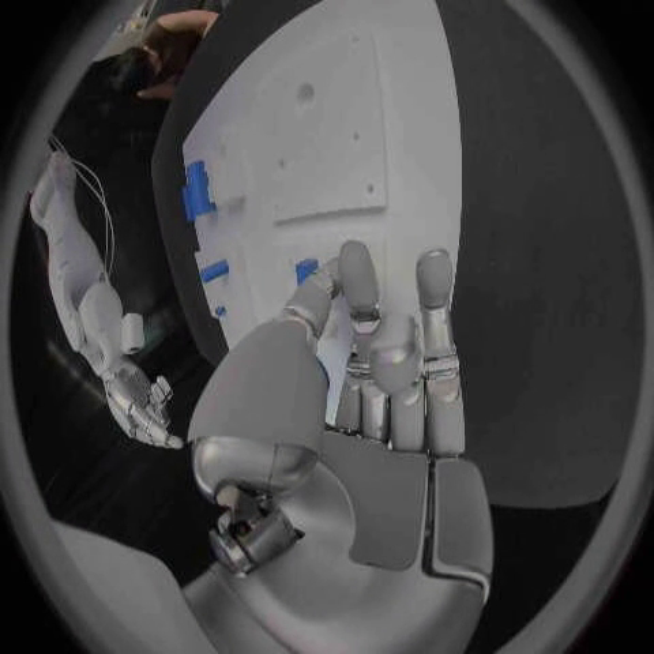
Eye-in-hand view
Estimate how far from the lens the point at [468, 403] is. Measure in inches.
5.8 inches

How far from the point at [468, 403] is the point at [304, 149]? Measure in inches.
9.4 inches

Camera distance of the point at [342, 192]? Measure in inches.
4.8 inches

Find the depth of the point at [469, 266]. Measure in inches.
4.4 inches

